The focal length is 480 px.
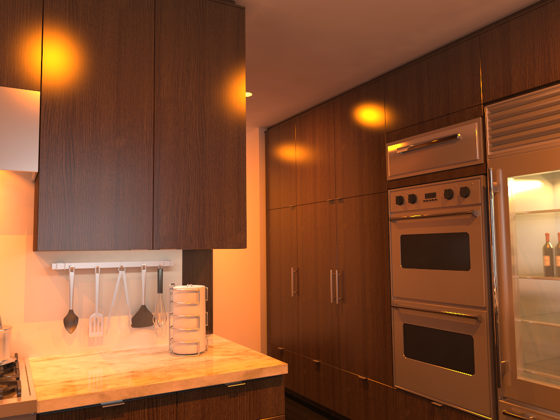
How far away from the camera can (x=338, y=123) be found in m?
3.82

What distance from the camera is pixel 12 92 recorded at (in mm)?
1845

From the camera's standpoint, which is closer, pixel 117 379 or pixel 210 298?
pixel 117 379

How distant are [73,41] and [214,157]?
745 mm

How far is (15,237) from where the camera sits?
6.84 feet

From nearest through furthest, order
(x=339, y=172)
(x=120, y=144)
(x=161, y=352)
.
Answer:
(x=120, y=144), (x=161, y=352), (x=339, y=172)

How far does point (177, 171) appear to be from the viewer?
84.5 inches

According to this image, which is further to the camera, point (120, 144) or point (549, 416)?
point (549, 416)

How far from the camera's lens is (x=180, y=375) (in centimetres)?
176

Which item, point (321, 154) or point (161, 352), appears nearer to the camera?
point (161, 352)

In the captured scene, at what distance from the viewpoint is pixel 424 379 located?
2960mm

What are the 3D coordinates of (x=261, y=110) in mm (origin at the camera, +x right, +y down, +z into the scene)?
(-163, -884, 4317)

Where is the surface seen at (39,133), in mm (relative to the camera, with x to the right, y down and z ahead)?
(-934, -298, 1881)

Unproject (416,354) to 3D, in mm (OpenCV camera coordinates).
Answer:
(853, 897, 3020)

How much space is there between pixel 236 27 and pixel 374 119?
1.43m

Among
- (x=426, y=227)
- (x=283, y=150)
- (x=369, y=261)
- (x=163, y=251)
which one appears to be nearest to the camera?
(x=163, y=251)

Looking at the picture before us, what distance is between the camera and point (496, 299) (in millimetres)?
2472

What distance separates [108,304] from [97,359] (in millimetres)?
276

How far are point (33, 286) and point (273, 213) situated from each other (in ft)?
9.24

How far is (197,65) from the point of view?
2228 mm

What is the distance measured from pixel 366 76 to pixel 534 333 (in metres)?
2.02

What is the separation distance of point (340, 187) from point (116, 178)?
6.90ft

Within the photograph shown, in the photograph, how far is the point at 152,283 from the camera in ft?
7.73
